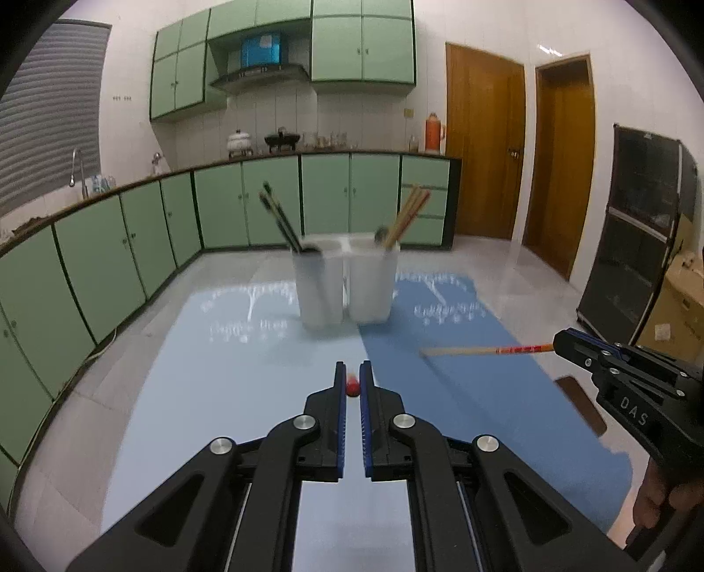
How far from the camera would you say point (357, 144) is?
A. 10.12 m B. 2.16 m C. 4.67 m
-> B. 2.16 m
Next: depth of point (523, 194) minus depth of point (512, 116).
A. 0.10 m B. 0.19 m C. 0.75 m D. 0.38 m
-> D. 0.38 m
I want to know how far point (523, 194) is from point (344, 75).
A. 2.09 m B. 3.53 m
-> A. 2.09 m
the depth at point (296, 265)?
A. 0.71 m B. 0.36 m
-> B. 0.36 m
